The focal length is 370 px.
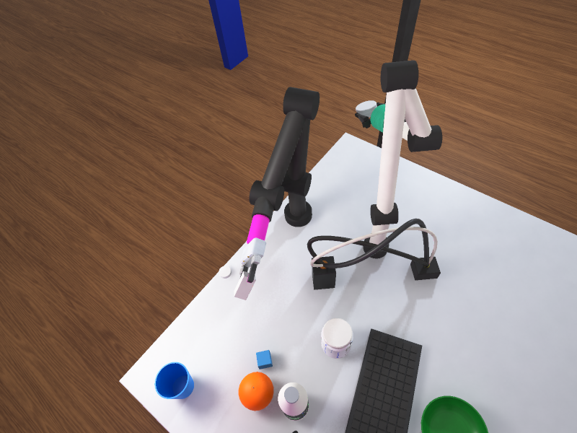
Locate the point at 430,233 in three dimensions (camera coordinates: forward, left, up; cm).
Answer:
(90.7, -34.9, -4.2)

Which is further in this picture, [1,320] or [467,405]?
[1,320]

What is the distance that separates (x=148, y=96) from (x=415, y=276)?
7.639 ft

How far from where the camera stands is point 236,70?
2.735 metres

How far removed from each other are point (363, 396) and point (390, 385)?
70mm

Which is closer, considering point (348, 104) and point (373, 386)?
point (373, 386)

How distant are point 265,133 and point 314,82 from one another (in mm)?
589

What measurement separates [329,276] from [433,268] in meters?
0.293

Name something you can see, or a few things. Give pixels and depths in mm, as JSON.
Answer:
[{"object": "block", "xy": [244, 286], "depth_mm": 836}, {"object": "cube", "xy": [264, 359], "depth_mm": 915}, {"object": "cup", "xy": [174, 382], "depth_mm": 927}, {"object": "bottle", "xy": [293, 401], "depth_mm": 741}]

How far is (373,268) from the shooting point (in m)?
1.071

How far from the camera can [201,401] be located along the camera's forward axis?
2.960ft

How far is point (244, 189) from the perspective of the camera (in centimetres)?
209.3

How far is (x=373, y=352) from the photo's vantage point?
0.923 m

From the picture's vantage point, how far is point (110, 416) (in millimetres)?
1481

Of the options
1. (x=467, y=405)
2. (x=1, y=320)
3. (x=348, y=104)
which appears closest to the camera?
(x=467, y=405)

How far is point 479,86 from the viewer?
2454mm

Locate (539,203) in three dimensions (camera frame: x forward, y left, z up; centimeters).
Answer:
(191.1, -129.5, 6.9)

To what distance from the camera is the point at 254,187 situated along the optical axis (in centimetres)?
95.0
